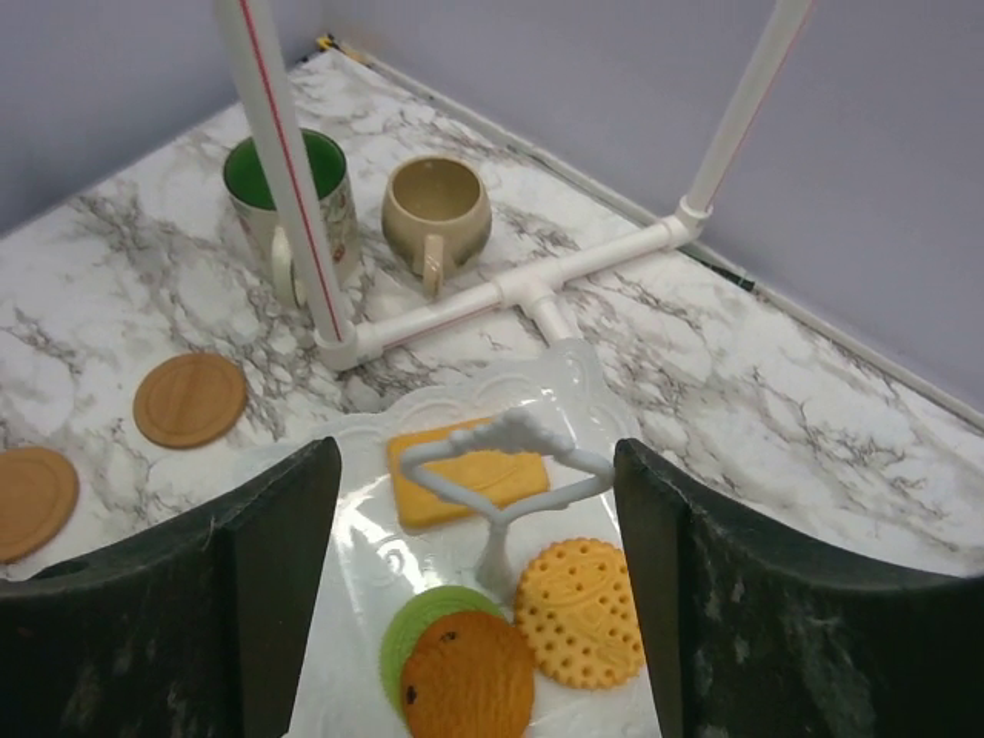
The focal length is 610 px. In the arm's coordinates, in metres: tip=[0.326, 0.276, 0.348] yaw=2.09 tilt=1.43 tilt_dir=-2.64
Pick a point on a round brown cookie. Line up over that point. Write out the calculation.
Round brown cookie: pixel (466, 684)
Going straight down, the gripper lands at: (463, 545)
Offset right in the picture ≈ 0.001 m
Offset up in the picture ≈ -0.047 m
Picture right, in the arm's axes = (cos(yaw), sin(yaw)) = (cos(2.09), sin(2.09)) = (-0.496, 0.868)
Picture up, in the arm's axes = (-sin(yaw), cos(yaw)) = (-0.868, -0.496)
Move = offset right × picture right + offset up × picture up = 0.001 × (-0.496, 0.868) + (-0.047) × (-0.868, -0.496) = (0.040, 0.024) m
Target = tip + move = (0.326, 0.276) + (0.040, 0.024) = (0.366, 0.300) m
Length of the move = √(0.040² + 0.024²) = 0.047 m
Already lined up (within 0.02 m)? 0.047 ≥ 0.02, so no
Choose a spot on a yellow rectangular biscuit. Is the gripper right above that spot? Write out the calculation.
Yellow rectangular biscuit: pixel (503, 477)
Going straight down, the gripper lands at: (463, 545)
Offset right in the picture ≈ 0.013 m
Offset up in the picture ≈ 0.023 m
Picture right, in the arm's axes = (cos(yaw), sin(yaw)) = (cos(2.09), sin(2.09)) = (-0.496, 0.868)
Picture up, in the arm's axes = (-sin(yaw), cos(yaw)) = (-0.868, -0.496)
Move = offset right × picture right + offset up × picture up = 0.013 × (-0.496, 0.868) + 0.023 × (-0.868, -0.496) = (-0.026, 0.000) m
Target = tip + move = (0.326, 0.276) + (-0.026, 0.000) = (0.300, 0.276) m
Length of the move = √((-0.026)² + 0.000²) = 0.026 m
Lined up (within 0.02 m)? 0.026 ≥ 0.02, so no
